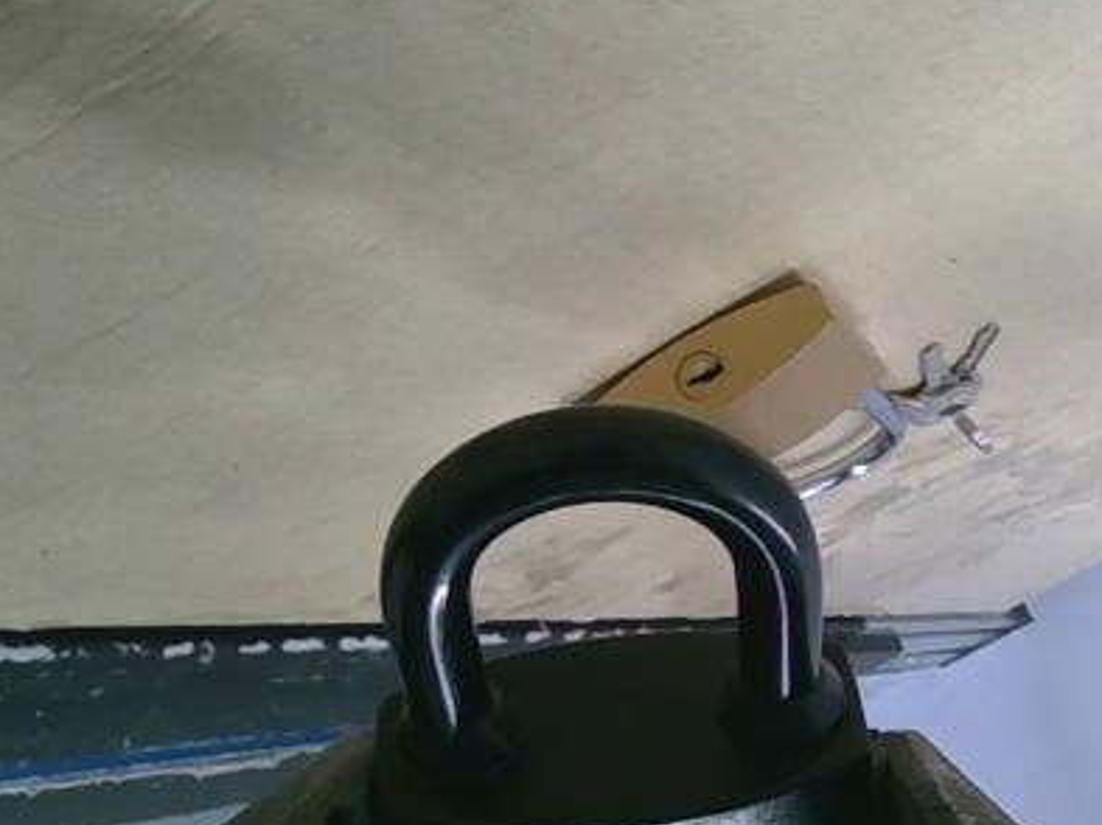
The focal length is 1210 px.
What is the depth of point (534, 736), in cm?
13.4
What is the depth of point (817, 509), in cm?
38.3
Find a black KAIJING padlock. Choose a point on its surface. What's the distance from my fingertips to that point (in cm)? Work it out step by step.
Where the fingertips would meet: pixel (641, 740), depth ≈ 14.8 cm
Black KAIJING padlock: pixel (615, 789), depth ≈ 12.6 cm
Forward = object depth − fingertip depth = 12.6 − 14.8 = -2.2 cm
Right of the fingertips ≈ -0.2 cm
Down from the fingertips ≈ 0.1 cm
Straight-line distance = √(forward² + right² + down²) = √((-2.2)² + (-0.2)² + 0.1²) = 2.2 cm
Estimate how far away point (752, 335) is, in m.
0.228
